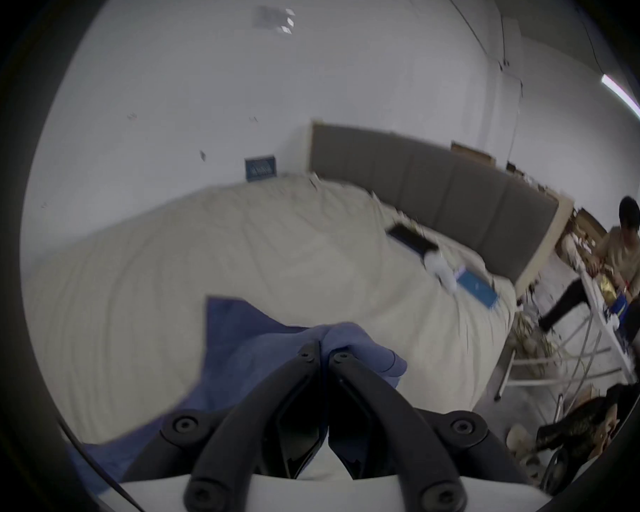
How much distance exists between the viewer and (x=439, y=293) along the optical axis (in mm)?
413

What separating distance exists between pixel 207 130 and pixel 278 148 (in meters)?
0.408

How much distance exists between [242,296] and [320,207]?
0.432 metres

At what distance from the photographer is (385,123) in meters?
1.338

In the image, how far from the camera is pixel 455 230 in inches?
20.23

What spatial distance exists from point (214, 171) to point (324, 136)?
583mm

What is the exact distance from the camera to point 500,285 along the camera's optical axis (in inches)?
15.64

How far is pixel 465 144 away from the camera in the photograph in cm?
228.0

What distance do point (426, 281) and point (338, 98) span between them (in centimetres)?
121.3

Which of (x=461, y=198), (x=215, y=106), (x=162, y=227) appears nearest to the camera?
(x=461, y=198)

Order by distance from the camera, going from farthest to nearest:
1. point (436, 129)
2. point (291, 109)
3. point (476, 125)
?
point (476, 125) > point (436, 129) > point (291, 109)

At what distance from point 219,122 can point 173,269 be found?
2.527ft

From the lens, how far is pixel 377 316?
1.185ft

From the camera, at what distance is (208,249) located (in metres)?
0.474

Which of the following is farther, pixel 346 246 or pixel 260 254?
pixel 346 246

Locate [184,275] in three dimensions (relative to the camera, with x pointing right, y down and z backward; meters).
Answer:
(-0.313, 0.044, -0.395)

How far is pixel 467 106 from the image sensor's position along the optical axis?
1800 millimetres

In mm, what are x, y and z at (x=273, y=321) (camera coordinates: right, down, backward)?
(-80, 112, -328)

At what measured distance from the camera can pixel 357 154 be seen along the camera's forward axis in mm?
755

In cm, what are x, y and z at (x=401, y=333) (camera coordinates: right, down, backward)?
(15.0, 14.4, -33.3)

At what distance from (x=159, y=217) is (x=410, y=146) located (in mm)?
958

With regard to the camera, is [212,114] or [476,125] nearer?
[212,114]

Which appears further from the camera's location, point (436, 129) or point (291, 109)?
point (436, 129)
